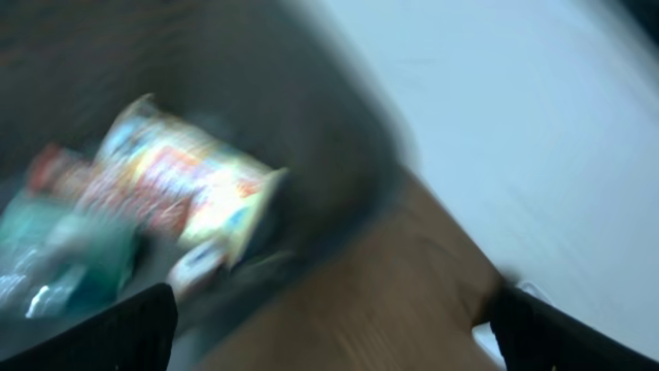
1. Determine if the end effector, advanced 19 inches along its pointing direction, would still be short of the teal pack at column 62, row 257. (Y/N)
N
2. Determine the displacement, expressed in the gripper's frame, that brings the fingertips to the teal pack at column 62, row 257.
10.9 inches left, then 5.6 inches down, then 7.9 inches forward
